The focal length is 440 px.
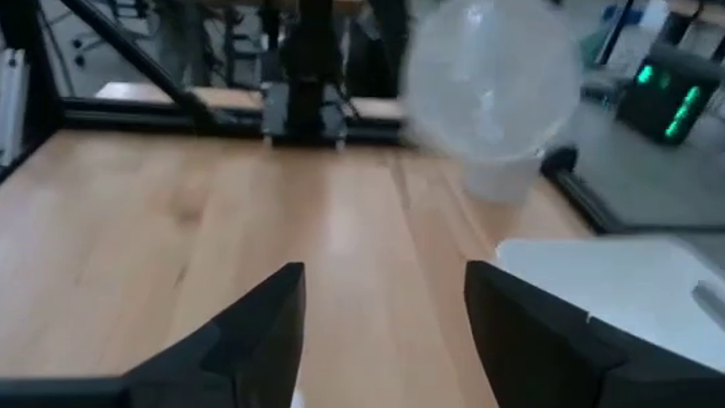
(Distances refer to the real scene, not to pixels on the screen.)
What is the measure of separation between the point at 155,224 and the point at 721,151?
4.121 meters

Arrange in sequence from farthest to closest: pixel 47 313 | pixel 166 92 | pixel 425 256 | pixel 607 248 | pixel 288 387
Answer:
pixel 166 92, pixel 425 256, pixel 607 248, pixel 47 313, pixel 288 387

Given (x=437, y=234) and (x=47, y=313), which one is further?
(x=437, y=234)

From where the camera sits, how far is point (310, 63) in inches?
22.85

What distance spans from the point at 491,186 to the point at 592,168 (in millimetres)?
2610

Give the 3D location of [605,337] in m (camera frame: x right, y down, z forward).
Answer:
(0.039, 0.021, 0.069)

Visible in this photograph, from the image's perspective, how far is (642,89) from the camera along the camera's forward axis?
3.421 m

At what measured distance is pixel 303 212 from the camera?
0.510 metres

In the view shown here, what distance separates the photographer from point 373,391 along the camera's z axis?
333 mm

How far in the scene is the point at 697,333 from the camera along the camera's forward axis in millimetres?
386

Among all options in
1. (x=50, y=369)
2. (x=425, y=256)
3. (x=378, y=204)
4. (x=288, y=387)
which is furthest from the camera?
(x=378, y=204)

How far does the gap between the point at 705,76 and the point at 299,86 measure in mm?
3502

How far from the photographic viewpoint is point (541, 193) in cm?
62.1

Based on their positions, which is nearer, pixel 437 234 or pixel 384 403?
pixel 384 403

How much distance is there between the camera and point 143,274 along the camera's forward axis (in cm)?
39.7

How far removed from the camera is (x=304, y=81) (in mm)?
611

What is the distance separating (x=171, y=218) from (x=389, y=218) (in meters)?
0.246

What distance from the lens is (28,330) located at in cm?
33.3

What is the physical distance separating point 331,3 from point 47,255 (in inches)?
16.17

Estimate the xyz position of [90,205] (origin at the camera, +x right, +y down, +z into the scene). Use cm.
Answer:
(-29.8, 0.1, 46.7)

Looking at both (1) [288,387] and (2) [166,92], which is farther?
(2) [166,92]

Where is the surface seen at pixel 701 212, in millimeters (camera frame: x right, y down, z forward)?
(1963, 47, 2547)

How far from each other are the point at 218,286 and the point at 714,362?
0.436 metres
